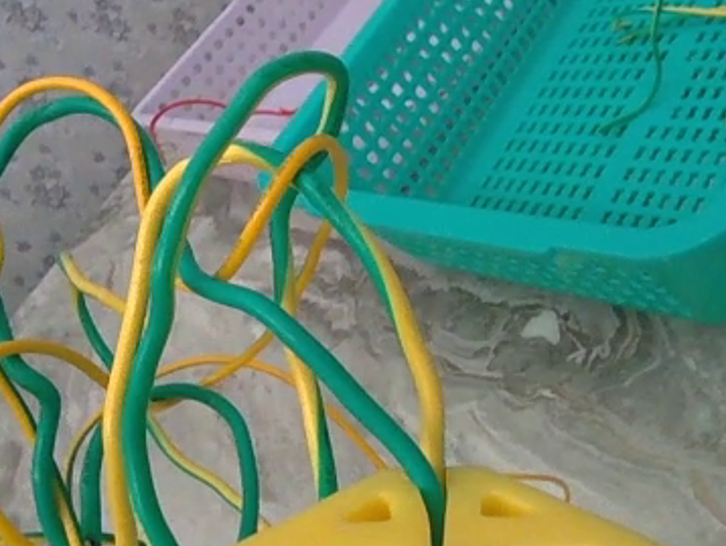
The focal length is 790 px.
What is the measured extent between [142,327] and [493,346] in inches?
11.98

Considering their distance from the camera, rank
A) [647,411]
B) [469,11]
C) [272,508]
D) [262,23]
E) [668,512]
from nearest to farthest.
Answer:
[668,512], [647,411], [272,508], [469,11], [262,23]

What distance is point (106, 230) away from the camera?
29.03 inches

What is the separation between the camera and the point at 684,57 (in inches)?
17.15

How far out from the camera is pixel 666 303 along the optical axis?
1.051 feet

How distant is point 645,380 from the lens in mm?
338

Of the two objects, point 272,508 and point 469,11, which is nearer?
point 272,508

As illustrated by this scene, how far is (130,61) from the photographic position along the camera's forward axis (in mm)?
842

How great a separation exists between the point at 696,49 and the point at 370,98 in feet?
0.626

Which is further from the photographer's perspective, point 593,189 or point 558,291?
point 593,189

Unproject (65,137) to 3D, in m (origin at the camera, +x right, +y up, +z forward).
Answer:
(-0.295, 0.137, 0.806)

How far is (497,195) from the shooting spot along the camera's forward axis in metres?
0.456

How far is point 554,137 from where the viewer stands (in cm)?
45.9

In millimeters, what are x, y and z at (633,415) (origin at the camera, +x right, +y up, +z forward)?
(115, -60, 331)

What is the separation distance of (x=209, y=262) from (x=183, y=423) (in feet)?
0.461

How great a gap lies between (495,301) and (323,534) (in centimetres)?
34.5

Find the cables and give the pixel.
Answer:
[149, 335]

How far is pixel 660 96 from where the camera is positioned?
429 millimetres
